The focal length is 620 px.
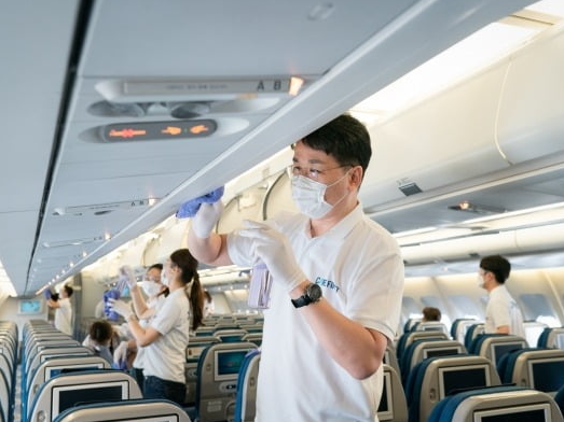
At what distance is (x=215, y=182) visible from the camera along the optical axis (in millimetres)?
2757

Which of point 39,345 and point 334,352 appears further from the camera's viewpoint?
point 39,345

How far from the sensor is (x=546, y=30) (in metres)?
3.69

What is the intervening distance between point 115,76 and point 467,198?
12.8 feet

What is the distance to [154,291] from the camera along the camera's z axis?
24.6 ft

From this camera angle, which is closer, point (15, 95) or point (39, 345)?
point (15, 95)

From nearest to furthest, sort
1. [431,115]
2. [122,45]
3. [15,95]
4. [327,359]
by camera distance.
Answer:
[122,45] → [15,95] → [327,359] → [431,115]

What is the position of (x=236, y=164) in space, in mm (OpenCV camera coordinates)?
(-176, -183, 2425)

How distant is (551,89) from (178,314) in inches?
130

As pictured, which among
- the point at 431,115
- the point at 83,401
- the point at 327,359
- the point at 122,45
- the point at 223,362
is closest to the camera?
the point at 122,45

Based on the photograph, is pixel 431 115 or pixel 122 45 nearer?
pixel 122 45

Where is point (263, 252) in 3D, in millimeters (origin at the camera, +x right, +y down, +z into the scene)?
(-61, 138, 2061)

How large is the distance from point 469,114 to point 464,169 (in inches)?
15.0

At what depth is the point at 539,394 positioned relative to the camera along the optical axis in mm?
2436

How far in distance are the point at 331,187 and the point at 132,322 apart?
334cm

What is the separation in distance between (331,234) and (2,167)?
141cm

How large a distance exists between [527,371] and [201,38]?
13.0 feet

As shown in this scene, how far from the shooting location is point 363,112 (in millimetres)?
5868

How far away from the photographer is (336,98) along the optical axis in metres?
1.66

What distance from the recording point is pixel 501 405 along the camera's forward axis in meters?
2.37

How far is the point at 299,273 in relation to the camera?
2.05 meters

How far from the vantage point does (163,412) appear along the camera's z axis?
7.58 ft

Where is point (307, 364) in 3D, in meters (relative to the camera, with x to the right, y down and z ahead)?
(0.09, 0.53, 2.14)
